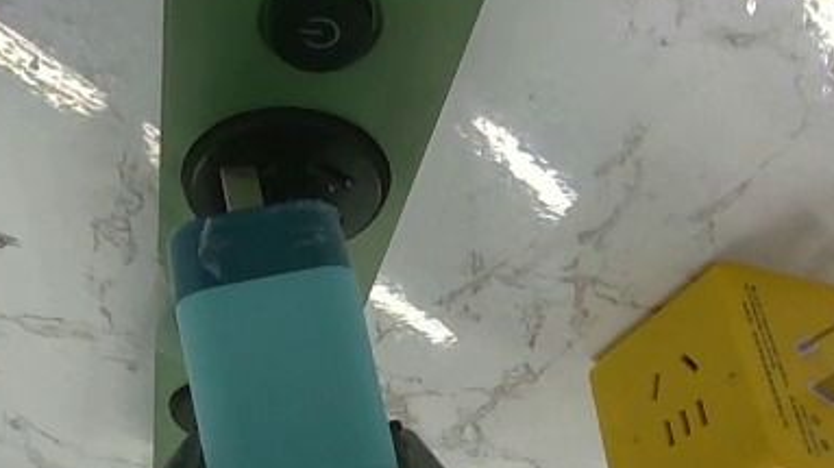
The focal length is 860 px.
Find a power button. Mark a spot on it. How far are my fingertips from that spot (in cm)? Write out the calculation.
Where the fingertips would meet: pixel (304, 438), depth ≈ 14.9 cm
Power button: pixel (316, 14), depth ≈ 12.0 cm
Ahead = object depth - fingertip depth = 12.0 - 14.9 = -2.9 cm
Right of the fingertips ≈ 0.2 cm
Down from the fingertips ≈ -6.4 cm
Total distance = √(ahead² + right² + down²) = √((-2.9)² + 0.2² + (-6.4)²) = 7.0 cm
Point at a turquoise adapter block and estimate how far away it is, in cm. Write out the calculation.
Position in the image: (268, 305)
Opposite edges: (192, 390), (370, 352)
Size in pixels = √((370 - 192)² + (390 - 352)²) = 182 px
Real size ≈ 2.6 cm
Depth = focal length × real size / size in pixels = 860 × 2.6 / 182 = 12.3 cm
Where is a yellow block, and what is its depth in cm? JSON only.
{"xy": [734, 460], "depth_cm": 20.3}
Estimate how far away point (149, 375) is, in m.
0.270
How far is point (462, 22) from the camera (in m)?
0.124
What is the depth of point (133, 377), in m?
0.270
